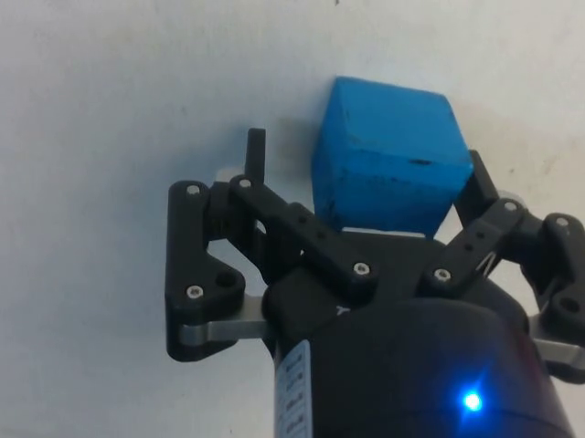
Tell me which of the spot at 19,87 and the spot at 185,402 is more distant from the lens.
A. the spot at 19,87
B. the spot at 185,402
B
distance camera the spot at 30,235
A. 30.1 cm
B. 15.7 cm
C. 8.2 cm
A
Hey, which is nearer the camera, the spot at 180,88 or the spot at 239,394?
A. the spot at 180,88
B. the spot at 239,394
A
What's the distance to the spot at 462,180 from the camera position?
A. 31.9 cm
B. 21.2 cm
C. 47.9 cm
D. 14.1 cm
B
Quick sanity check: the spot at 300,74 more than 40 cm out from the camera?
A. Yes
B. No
B
